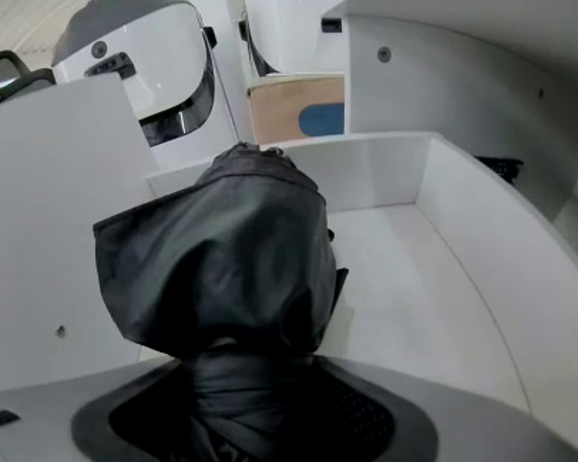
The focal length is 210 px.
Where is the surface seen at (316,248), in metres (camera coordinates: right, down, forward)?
(0.013, 0.008, 0.101)

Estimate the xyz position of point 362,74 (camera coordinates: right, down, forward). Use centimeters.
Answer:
(7.1, -14.3, 17.7)

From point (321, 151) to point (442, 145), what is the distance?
0.12 metres

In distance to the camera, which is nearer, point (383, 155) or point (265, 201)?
point (265, 201)

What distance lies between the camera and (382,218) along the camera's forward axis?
225 mm

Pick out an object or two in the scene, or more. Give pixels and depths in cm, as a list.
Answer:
- umbrella [225,263]: 7.8 cm

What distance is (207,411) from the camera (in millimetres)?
63

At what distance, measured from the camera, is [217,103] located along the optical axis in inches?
26.39

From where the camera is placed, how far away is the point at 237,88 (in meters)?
0.93

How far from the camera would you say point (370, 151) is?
7.94 inches

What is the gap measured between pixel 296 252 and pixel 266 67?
0.81m

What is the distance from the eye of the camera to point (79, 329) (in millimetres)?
81

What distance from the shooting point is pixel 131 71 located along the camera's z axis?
1.501 feet

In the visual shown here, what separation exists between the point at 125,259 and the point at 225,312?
56 millimetres

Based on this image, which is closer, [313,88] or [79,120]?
[79,120]

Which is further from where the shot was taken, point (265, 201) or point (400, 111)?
point (400, 111)

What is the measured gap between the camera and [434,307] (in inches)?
5.78

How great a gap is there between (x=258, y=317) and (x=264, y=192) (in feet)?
0.18
